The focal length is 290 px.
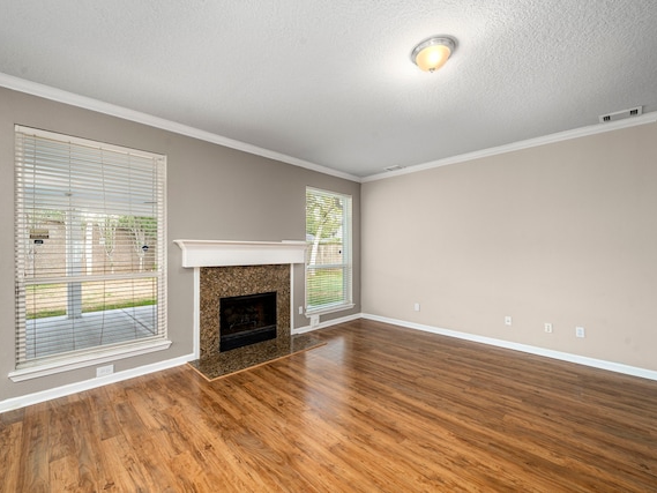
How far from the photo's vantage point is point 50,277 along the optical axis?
251 centimetres

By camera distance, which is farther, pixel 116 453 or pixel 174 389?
pixel 174 389

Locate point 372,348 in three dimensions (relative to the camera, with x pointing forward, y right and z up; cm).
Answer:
(397, 59, -139)

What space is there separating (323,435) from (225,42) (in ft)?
9.40

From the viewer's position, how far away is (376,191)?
5.50 metres

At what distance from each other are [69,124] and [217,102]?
1.36 m

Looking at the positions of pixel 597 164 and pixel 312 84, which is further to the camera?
pixel 597 164

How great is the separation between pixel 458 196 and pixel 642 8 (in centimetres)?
281

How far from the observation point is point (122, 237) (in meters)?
2.93

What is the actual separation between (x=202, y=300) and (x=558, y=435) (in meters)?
3.53

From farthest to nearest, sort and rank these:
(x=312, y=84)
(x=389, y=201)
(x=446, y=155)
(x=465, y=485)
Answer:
(x=389, y=201) → (x=446, y=155) → (x=312, y=84) → (x=465, y=485)

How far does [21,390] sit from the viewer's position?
2.35m

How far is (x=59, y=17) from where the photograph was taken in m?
1.71

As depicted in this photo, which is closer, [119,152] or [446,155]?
[119,152]

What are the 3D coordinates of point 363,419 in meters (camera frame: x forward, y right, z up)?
(2.30, 0.27, -1.37)

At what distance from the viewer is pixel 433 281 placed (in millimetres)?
4754

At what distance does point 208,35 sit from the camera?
6.22 ft

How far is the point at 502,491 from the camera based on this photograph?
5.38ft

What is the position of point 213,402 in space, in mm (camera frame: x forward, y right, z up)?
(2501, -1025, -1372)

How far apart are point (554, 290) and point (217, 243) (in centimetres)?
422

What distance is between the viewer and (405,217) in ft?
16.7

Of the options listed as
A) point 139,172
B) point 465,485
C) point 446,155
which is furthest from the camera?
point 446,155

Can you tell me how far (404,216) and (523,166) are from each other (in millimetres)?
1805
